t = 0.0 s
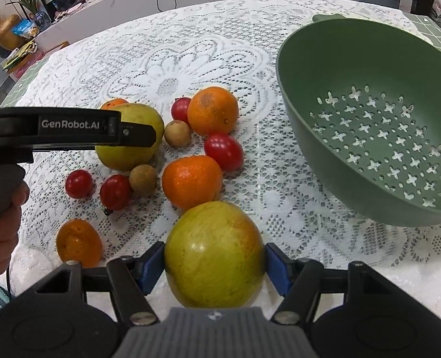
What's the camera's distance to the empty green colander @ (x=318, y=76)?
~21.2 cm
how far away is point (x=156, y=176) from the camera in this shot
~21.5 cm
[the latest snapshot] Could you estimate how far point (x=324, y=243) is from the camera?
~16.7 cm
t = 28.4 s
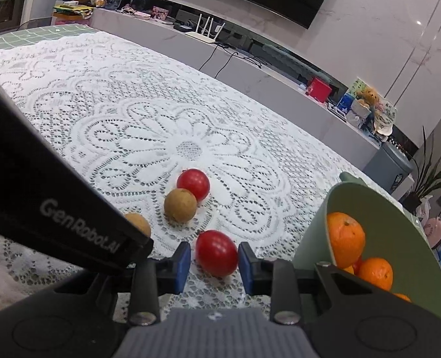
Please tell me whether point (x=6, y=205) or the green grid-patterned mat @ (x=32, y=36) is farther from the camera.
the green grid-patterned mat @ (x=32, y=36)
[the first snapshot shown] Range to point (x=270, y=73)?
~26.5 cm
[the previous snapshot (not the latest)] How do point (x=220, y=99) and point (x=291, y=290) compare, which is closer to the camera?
point (x=291, y=290)
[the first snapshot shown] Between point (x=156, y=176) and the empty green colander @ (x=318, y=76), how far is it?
~18.0 cm
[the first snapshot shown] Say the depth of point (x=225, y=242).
~11.3 cm
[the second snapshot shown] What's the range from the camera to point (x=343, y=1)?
~116.7 cm
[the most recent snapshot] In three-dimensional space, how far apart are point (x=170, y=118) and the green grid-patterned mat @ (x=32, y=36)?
~47.5 cm
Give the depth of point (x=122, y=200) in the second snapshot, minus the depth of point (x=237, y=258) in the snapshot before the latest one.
7.7 cm
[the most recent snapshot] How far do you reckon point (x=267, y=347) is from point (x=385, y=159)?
~150.8 cm
